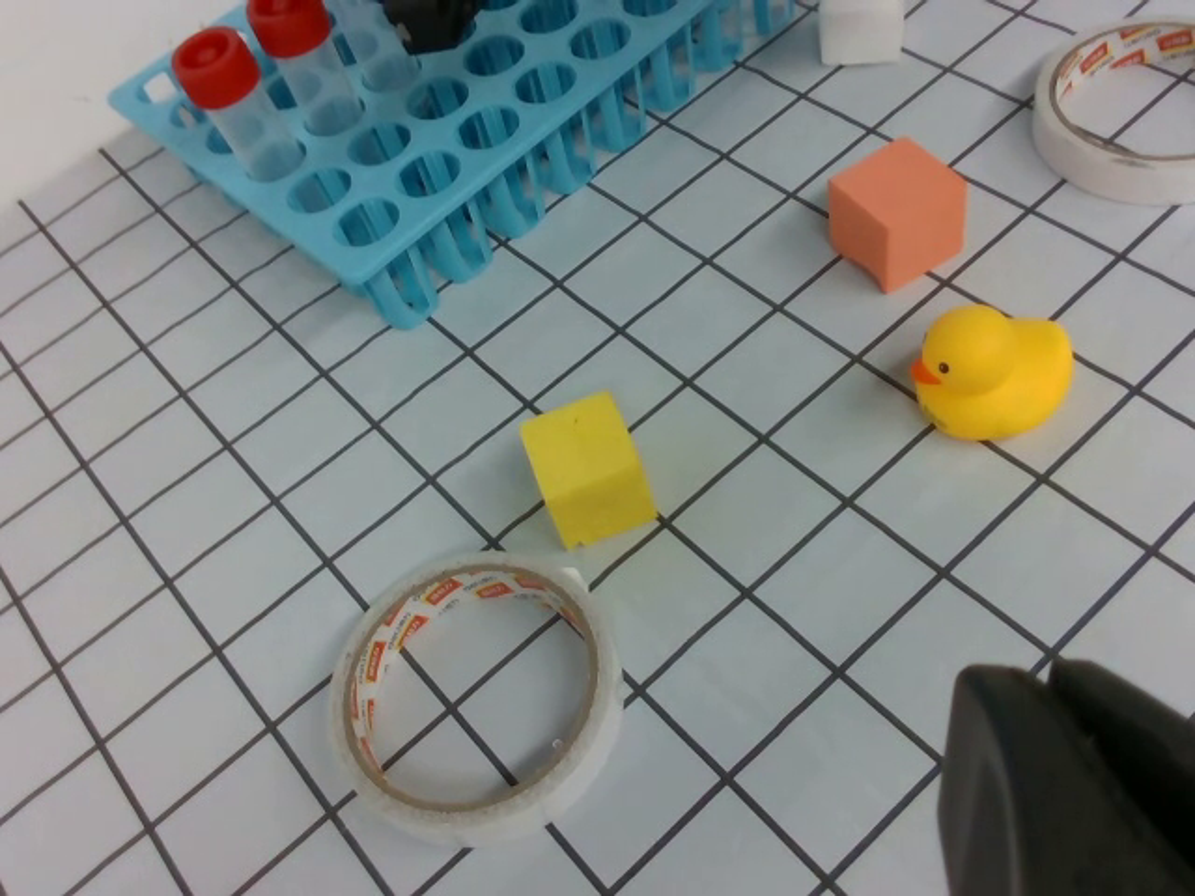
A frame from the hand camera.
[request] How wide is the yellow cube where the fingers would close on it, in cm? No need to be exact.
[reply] 3
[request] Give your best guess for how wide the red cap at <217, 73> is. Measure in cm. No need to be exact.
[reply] 3
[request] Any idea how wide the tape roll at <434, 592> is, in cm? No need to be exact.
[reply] 9
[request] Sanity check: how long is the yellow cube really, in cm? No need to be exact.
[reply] 5
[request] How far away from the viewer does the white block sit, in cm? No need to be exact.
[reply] 51
